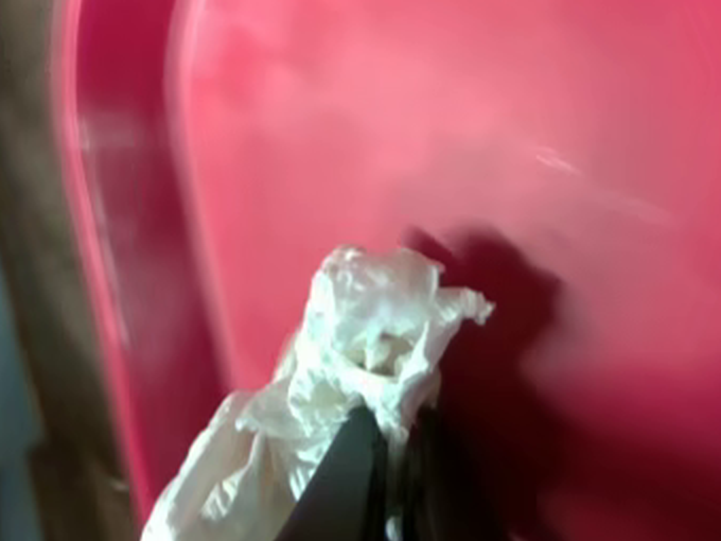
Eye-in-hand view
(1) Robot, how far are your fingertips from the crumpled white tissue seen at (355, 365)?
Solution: 19 millimeters
